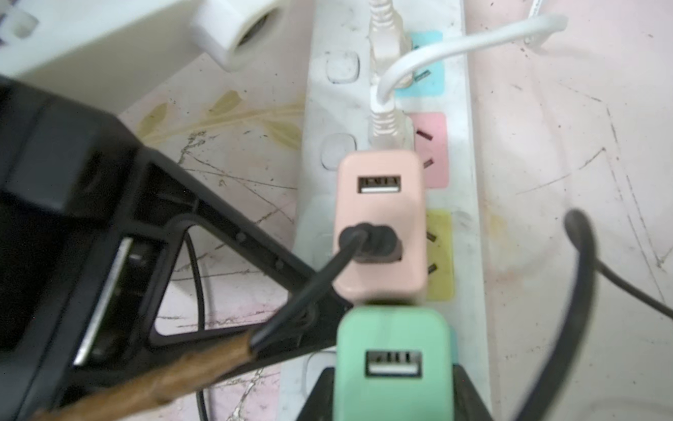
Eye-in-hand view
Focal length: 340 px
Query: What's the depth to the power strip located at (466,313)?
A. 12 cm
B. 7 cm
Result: A
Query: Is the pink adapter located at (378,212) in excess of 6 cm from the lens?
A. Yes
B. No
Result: A
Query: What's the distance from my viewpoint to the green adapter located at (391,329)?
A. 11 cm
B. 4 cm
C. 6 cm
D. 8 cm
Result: D
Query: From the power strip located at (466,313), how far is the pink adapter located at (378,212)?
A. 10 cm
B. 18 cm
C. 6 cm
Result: C
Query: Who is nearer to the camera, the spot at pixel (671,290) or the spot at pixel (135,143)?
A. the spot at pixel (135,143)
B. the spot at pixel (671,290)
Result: A
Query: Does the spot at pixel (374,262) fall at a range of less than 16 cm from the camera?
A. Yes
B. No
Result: A
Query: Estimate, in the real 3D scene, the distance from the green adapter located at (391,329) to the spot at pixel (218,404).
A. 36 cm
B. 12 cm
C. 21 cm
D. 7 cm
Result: B
